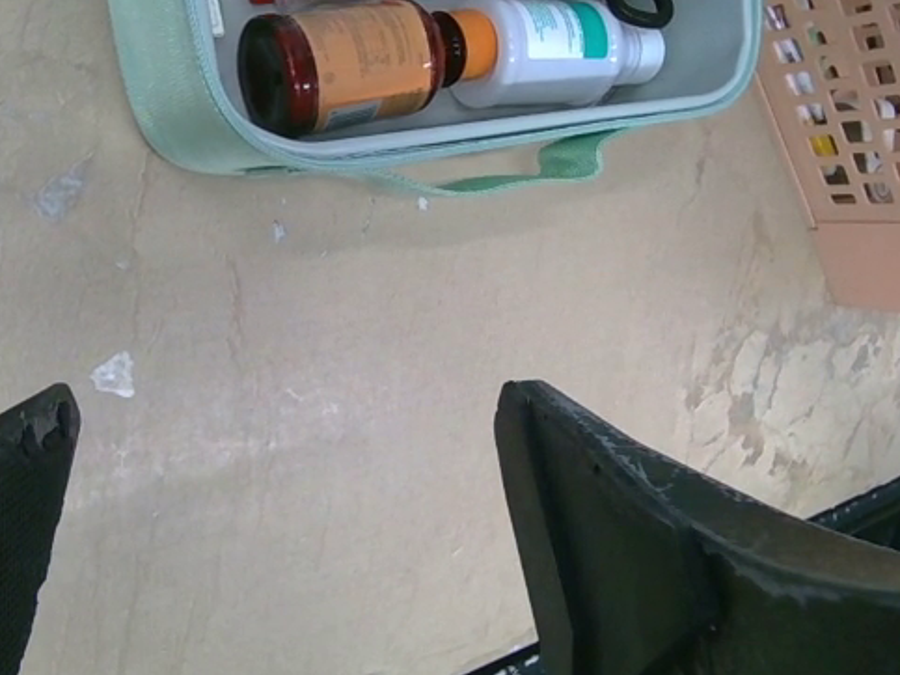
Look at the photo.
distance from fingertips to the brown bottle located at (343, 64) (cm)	16.1
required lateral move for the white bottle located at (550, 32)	right
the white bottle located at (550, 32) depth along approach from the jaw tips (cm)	20.5
